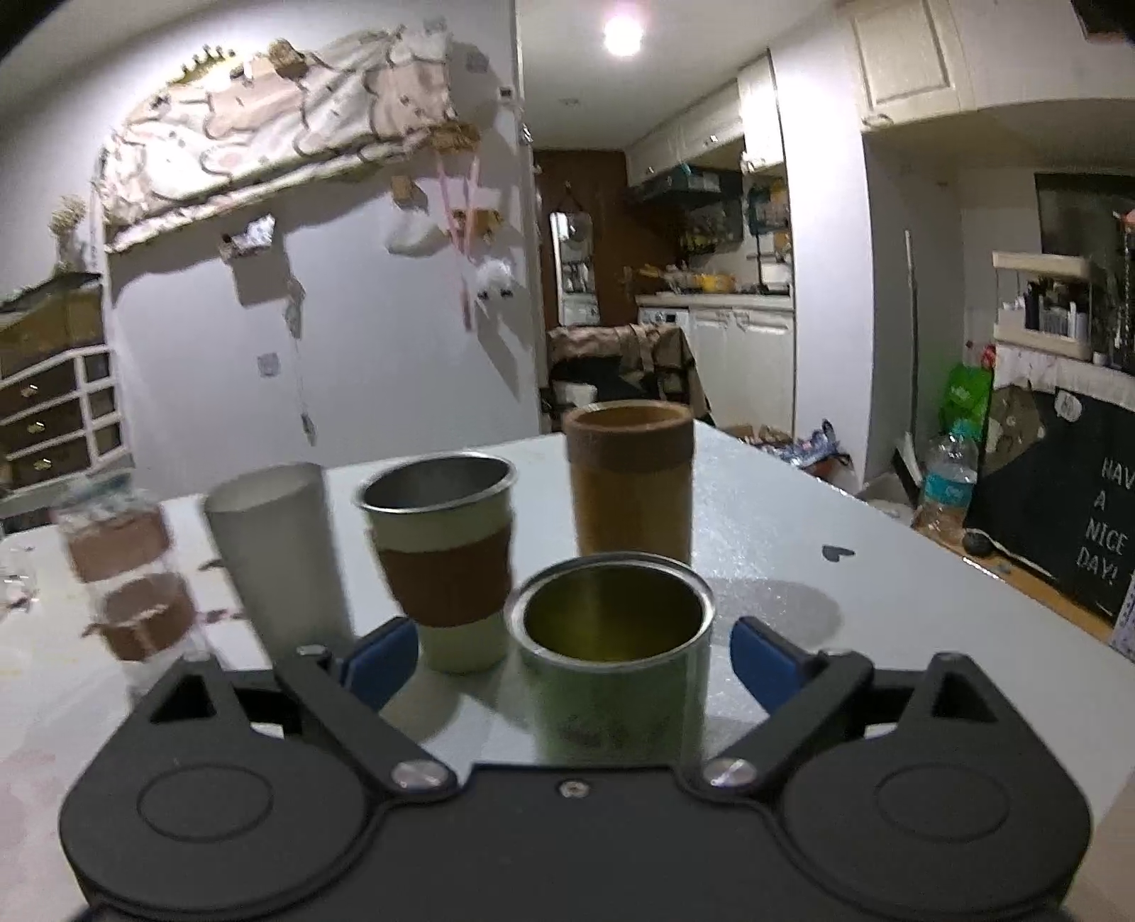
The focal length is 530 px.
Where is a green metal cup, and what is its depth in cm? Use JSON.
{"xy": [608, 632], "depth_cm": 21.6}
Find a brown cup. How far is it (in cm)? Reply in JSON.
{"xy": [628, 450], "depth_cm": 26.5}
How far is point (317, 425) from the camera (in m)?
1.168
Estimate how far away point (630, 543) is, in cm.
28.2
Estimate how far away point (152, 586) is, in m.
0.230
